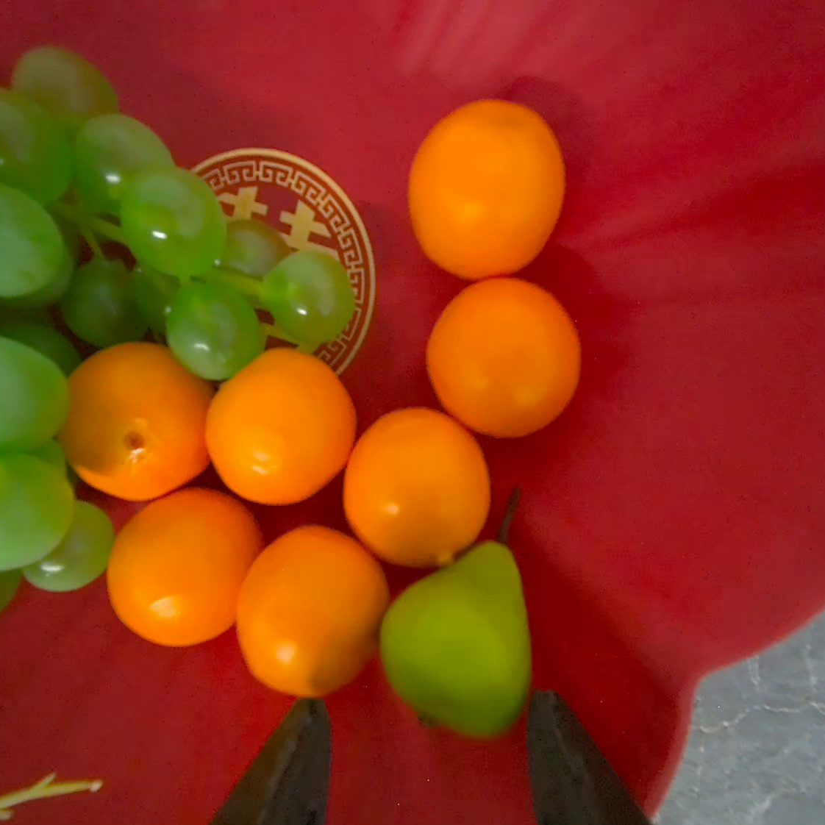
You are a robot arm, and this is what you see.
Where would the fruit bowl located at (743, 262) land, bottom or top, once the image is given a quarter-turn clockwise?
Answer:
Bottom.
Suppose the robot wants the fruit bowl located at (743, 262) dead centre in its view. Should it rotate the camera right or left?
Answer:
Right.
